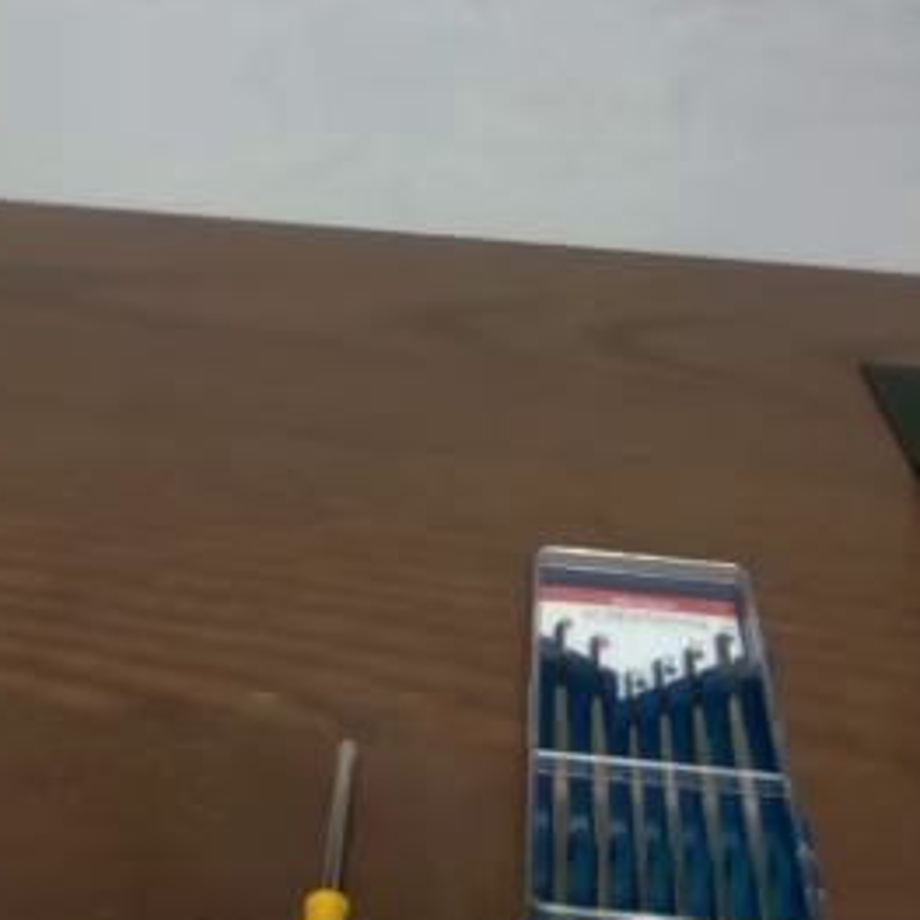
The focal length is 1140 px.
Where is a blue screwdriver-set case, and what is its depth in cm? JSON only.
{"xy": [669, 837], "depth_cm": 28.1}
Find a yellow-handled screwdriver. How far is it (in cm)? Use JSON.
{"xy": [327, 893], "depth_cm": 26.2}
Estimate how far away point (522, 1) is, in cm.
57.0
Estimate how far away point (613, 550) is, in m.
0.401
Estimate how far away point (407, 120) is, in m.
0.603
